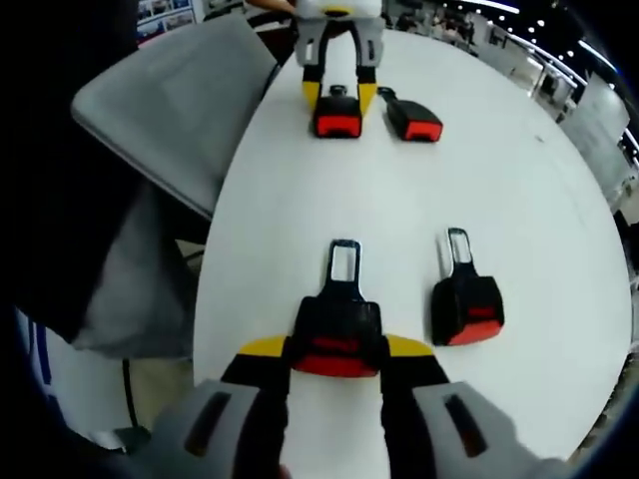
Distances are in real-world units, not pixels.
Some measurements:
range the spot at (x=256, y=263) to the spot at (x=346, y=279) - 7 centimeters.
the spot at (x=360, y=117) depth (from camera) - 18 centimeters.
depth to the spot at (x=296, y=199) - 17 centimeters.
